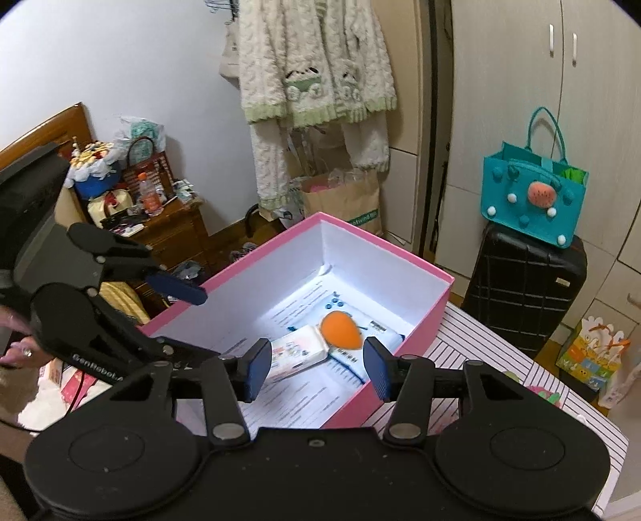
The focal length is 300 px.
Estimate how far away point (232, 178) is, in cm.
144.5
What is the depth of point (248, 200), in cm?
157.5
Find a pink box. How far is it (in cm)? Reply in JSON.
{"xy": [323, 257], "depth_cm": 44.0}
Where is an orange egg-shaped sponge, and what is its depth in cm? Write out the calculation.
Location: (339, 330)
Edges: (328, 314), (351, 349)
Span in pixels = √((351 − 328)² + (349 − 314)²) = 42 px
Physical span ≈ 4.8 cm
Distance from the camera = focal length × physical span / span in pixels = 300 × 4.8 / 42 = 34.3 cm
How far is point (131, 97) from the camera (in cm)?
89.6
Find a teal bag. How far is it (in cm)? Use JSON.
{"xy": [533, 194], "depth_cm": 56.7}
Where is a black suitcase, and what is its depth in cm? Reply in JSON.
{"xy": [524, 284], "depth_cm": 70.6}
